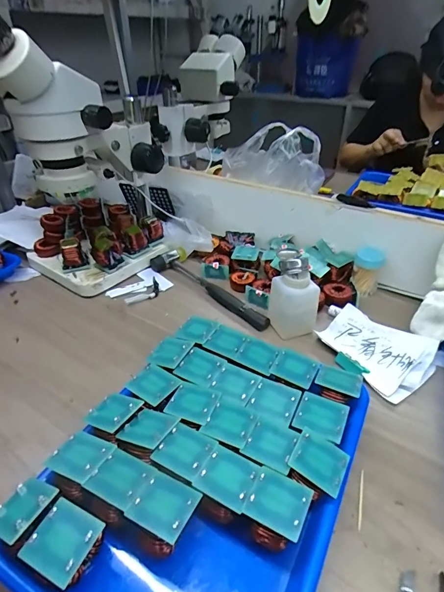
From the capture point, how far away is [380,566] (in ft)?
0.987

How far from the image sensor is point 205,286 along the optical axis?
63.6cm

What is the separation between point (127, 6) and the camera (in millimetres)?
986

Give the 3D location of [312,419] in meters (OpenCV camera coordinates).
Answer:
(0.091, 0.123, 0.362)

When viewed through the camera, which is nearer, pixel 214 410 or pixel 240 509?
pixel 240 509

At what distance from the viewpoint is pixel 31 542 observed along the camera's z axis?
0.276 m

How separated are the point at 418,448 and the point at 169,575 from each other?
0.920 feet

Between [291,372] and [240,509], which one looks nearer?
[240,509]

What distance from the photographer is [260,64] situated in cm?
220.1

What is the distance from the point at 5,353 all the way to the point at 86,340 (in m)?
0.111

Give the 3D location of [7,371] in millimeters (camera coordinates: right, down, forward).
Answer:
(-288, 102, 487)

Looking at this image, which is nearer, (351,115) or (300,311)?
(300,311)

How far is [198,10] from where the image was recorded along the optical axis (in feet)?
6.610

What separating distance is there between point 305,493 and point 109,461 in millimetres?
175

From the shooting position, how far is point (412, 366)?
45.1 centimetres

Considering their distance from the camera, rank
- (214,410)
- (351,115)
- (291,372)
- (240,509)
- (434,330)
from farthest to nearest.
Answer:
(351,115)
(434,330)
(291,372)
(214,410)
(240,509)

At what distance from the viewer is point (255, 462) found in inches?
12.89

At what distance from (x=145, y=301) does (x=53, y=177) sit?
0.814ft

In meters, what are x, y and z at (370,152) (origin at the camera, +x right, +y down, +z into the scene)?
(0.483, -0.467, 1.182)

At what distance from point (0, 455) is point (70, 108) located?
0.471m

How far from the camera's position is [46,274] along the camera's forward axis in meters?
0.687

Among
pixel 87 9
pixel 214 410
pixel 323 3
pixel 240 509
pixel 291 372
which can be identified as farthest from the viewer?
pixel 87 9

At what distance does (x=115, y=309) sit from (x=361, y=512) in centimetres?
43.9
